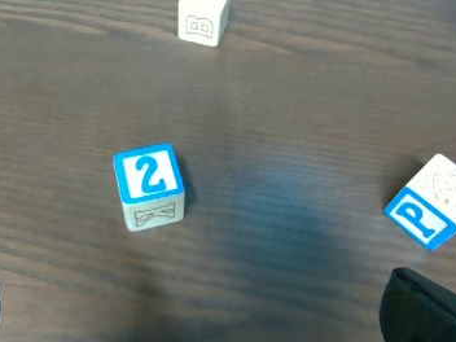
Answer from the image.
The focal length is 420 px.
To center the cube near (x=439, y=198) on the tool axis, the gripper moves 12.2 cm to the right and 4.0 cm down.
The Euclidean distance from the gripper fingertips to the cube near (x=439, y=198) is 16.1 cm.
